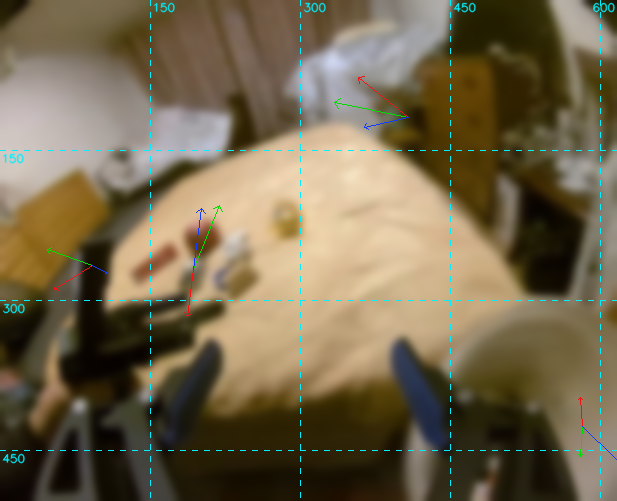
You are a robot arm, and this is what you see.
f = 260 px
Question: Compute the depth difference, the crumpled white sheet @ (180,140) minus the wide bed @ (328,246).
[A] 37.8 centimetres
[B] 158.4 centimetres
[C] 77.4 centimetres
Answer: [B] 158.4 centimetres

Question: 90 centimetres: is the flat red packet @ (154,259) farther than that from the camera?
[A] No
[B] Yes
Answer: [A] No

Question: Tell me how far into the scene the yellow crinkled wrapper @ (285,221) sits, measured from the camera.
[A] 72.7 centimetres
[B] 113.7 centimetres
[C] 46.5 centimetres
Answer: [C] 46.5 centimetres

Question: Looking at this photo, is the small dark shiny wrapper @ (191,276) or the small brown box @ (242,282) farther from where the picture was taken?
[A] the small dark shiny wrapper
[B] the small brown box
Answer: [A] the small dark shiny wrapper

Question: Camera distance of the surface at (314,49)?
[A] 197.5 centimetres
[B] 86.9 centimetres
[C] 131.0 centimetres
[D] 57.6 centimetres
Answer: [A] 197.5 centimetres

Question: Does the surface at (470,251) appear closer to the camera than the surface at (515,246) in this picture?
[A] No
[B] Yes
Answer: [B] Yes

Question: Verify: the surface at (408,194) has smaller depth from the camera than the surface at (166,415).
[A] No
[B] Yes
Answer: [A] No

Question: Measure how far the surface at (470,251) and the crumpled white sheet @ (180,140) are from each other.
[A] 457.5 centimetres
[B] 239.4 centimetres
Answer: [B] 239.4 centimetres

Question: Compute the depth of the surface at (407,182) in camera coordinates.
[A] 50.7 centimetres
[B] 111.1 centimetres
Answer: [A] 50.7 centimetres

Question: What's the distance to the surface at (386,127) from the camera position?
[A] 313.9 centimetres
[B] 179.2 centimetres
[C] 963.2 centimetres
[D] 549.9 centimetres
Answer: [B] 179.2 centimetres

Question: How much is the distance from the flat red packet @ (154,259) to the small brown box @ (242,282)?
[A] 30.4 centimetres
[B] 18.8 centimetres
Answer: [A] 30.4 centimetres

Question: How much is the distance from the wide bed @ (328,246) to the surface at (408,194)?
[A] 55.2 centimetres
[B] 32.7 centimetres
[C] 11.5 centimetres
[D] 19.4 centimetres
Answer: [D] 19.4 centimetres

